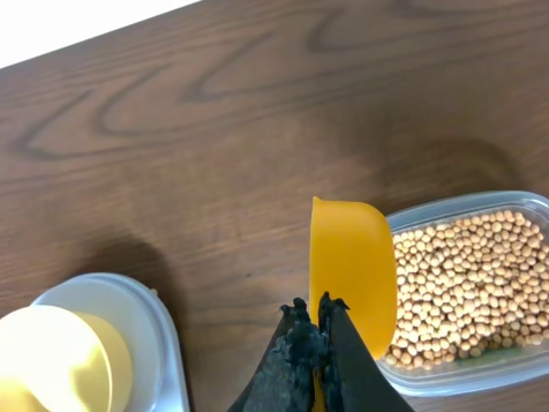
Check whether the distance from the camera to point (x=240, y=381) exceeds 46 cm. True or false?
False.
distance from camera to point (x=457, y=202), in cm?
It's 24.8 cm away.
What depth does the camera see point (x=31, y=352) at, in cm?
It's roughly 30.3 cm from the lens.
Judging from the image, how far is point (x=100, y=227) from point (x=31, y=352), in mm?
Looks like 123 mm.
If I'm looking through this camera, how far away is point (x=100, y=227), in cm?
That's 38.3 cm.
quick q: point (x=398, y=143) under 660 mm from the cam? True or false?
True.
